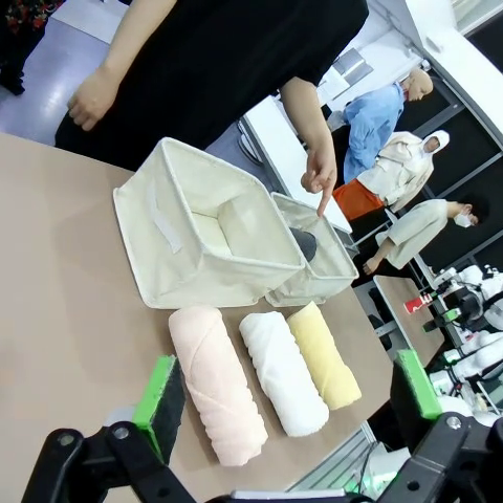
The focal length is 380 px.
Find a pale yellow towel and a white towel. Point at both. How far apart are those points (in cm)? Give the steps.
Pale yellow towel: at (335, 381), depth ≈ 69.5 cm
White towel: at (284, 376), depth ≈ 57.4 cm
Offset in the image plane ≈ 11.1 cm
Depth offset = 69.5 − 57.4 = 12.1 cm
Straight-line distance = √(offset in the image plane² + depth offset²) = √(11.1² + 12.1²) = 16.4 cm
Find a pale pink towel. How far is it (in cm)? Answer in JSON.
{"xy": [216, 381], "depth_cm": 45.1}
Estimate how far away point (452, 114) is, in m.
3.828
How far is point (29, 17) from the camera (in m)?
0.997
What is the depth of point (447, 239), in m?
4.115
